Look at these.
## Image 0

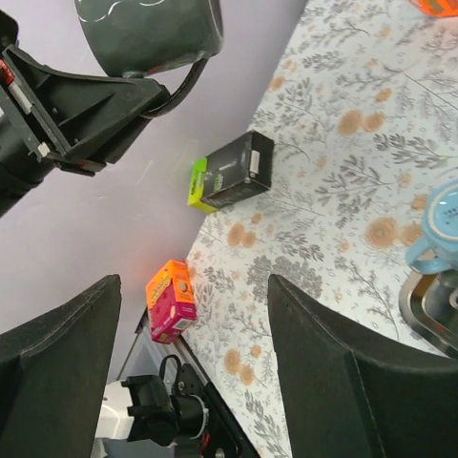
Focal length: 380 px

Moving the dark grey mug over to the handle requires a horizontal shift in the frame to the right.
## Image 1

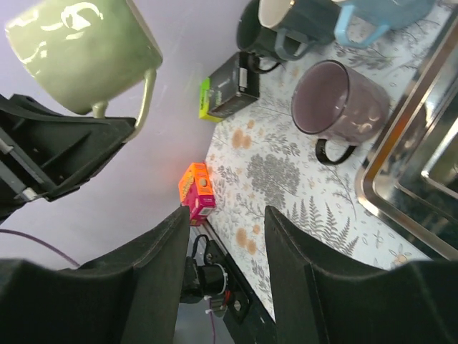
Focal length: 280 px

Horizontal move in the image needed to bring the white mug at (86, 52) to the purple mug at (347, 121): right.
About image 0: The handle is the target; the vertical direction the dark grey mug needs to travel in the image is down.
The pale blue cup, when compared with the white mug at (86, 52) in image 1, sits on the right.
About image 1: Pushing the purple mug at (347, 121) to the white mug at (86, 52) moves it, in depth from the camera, closer
